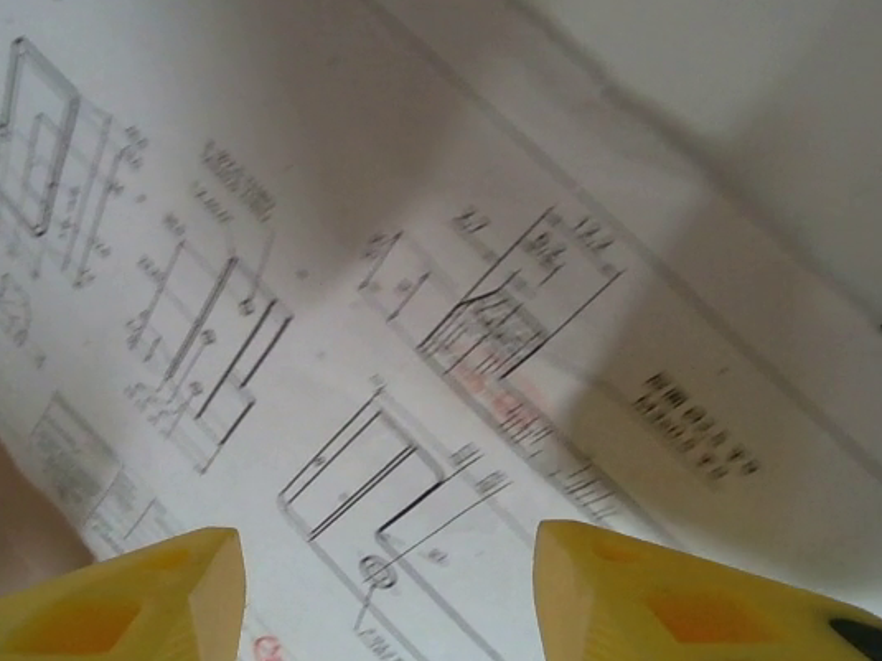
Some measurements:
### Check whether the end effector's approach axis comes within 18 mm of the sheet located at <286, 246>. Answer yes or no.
no

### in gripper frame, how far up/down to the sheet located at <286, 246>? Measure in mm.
30 up

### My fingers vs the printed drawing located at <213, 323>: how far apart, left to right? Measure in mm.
37 left

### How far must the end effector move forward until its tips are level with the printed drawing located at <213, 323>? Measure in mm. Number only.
60

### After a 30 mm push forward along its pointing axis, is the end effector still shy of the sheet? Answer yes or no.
yes

